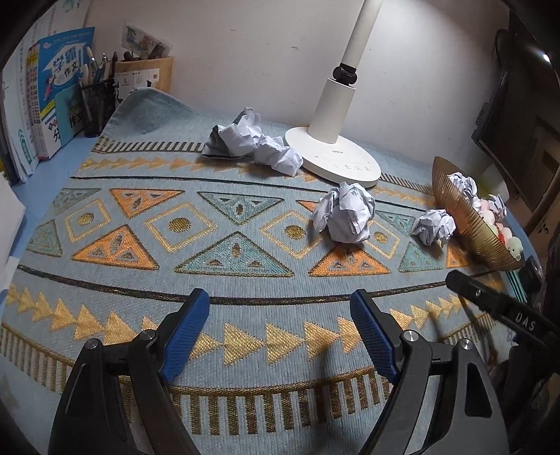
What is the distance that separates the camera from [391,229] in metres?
0.233

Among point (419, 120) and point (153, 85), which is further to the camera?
point (419, 120)

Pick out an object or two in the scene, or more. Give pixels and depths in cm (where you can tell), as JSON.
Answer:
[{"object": "small ball", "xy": [434, 226], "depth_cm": 20.4}, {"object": "mesh pen cup", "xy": [96, 102]}, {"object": "mat", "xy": [245, 343], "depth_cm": 12.0}, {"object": "lamp", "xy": [336, 158], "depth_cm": 28.4}, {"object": "big ball", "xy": [345, 217], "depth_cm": 17.1}]

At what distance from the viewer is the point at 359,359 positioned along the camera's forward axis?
12.5cm

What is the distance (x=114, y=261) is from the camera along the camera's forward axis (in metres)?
0.128

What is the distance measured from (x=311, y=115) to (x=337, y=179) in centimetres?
17.9

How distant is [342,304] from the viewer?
153 millimetres

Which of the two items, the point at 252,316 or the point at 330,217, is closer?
the point at 252,316

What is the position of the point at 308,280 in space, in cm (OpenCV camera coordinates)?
(2.3, 3.6, 16.2)

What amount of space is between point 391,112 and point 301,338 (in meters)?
0.440

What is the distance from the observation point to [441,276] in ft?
0.658

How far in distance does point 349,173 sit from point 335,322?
0.194m

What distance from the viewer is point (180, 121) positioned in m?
0.286

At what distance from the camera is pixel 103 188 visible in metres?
0.170

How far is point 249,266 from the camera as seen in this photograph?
158 millimetres

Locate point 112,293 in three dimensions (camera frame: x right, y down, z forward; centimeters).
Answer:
(-11.6, 4.2, 11.3)

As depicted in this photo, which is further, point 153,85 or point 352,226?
point 153,85
